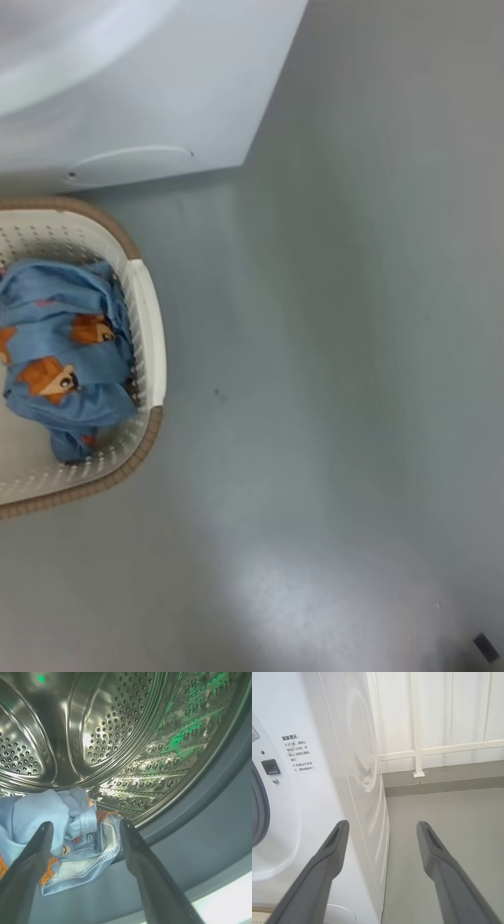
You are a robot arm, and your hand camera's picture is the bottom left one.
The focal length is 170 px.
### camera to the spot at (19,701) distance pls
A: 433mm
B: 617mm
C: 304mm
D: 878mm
C

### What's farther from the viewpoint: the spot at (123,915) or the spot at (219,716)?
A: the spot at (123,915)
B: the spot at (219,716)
B

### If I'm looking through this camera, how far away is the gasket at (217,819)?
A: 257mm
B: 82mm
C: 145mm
C

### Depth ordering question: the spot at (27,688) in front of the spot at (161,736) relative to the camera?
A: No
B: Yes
B

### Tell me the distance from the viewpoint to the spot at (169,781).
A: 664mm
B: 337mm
B

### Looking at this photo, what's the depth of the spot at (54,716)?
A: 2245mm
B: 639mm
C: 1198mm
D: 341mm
D

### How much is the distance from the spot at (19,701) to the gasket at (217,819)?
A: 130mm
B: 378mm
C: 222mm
B

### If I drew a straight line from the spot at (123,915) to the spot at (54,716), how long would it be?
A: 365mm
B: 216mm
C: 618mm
A

